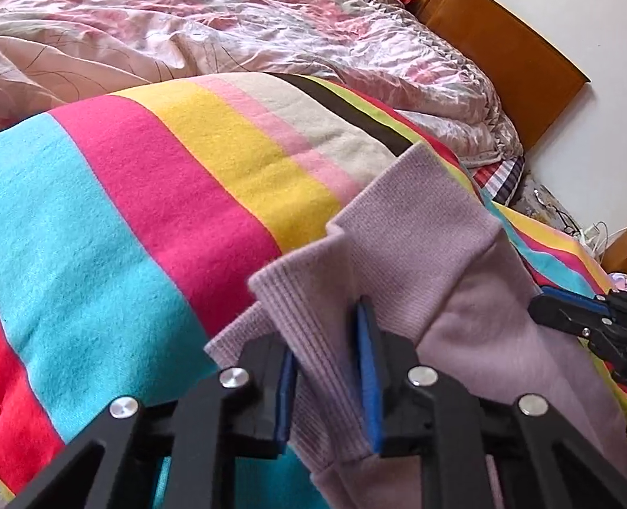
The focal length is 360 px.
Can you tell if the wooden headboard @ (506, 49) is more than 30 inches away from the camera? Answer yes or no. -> yes
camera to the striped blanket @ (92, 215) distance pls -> 4.9 inches
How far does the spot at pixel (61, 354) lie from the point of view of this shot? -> 3.8 inches
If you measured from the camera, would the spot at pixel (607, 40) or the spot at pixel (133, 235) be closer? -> the spot at pixel (133, 235)
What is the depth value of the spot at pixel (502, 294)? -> 6.8 inches
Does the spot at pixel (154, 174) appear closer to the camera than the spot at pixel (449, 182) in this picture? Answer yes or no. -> yes
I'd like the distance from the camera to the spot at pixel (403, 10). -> 46.4 inches
